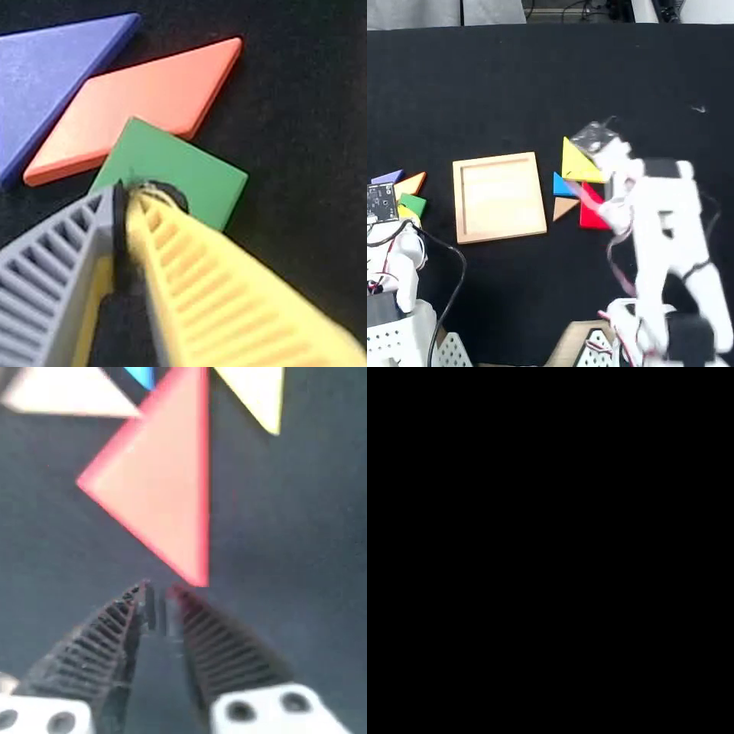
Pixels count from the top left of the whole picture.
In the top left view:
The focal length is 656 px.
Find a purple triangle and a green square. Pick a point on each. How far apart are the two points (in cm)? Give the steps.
Purple triangle: pixel (43, 81), depth ≈ 18.7 cm
Green square: pixel (175, 172), depth ≈ 16.9 cm
Gap across the image ≈ 4.4 cm
Depth gap = 18.7 − 16.9 = 1.8 cm
Total distance = √(gap across the image² + depth gap²) = √(4.4² + 1.8²) = 4.8 cm
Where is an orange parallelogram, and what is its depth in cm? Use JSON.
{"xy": [135, 109], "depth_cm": 18.3}
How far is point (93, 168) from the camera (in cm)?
18.3
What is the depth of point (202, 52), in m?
0.191
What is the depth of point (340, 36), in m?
0.200
